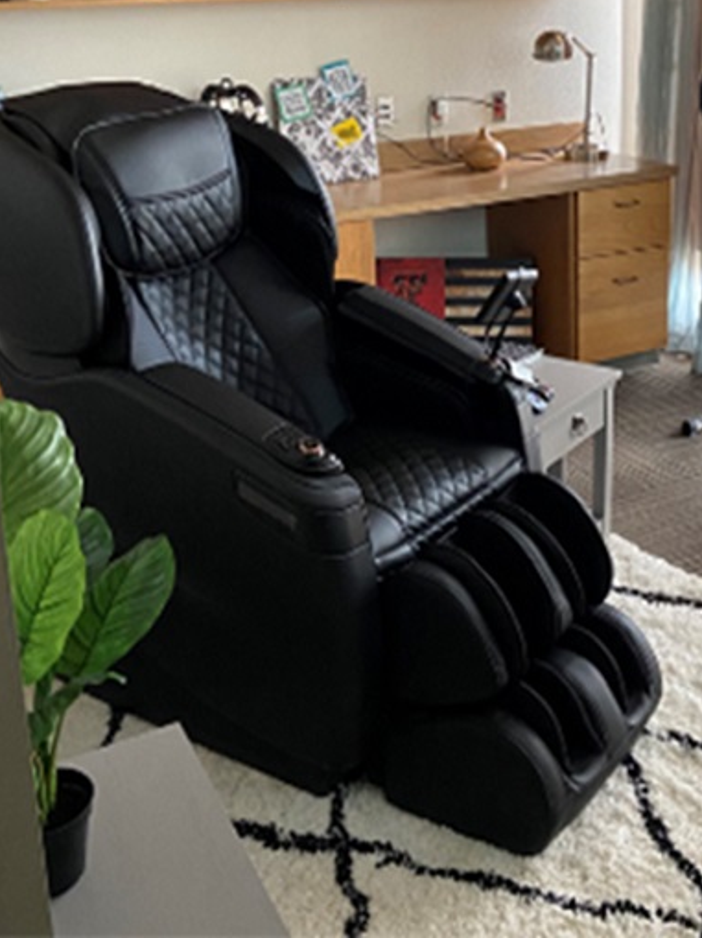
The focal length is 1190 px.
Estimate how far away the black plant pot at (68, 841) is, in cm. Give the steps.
Edges: (72, 768), (56, 899)
Real size ≈ 14.4 cm
Apparent size = sqrt((72 - 56)^2 + (899 - 768)^2) = 132 px
Depth = focal length * real size / apparent size = 1190 * 14.4 / 132 = 129.8 cm
